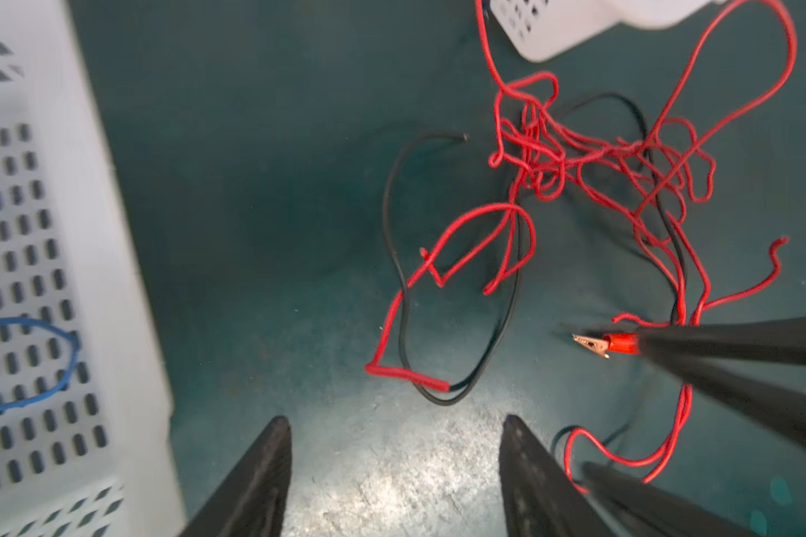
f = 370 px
In the photo, the basket at pixel (51,485) is found to the left of the gripper.
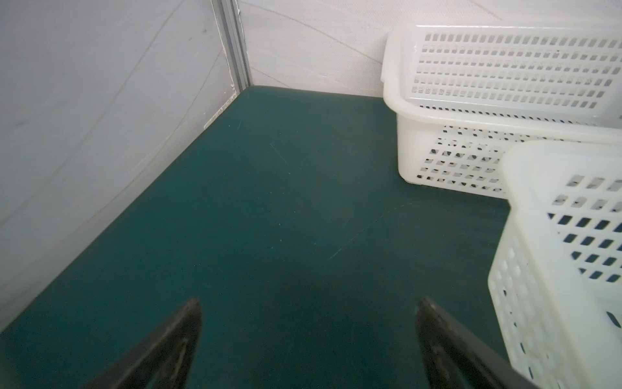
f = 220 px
In the photo, the basket at pixel (556,272) is found to the right of the gripper.
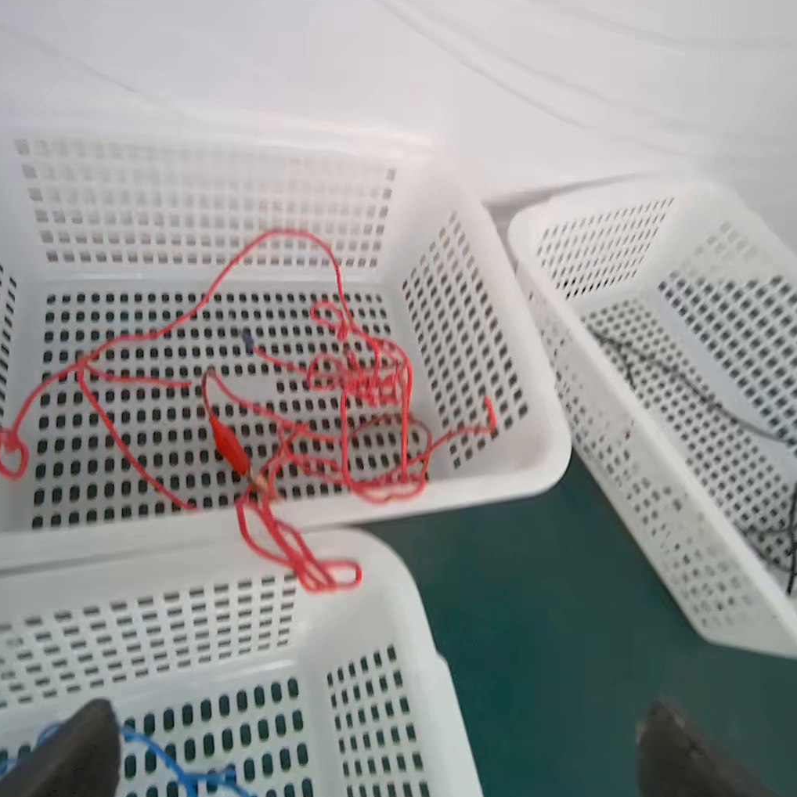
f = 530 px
In the photo, the perforated white plastic basket at pixel (42,238) is found to the left of the gripper.
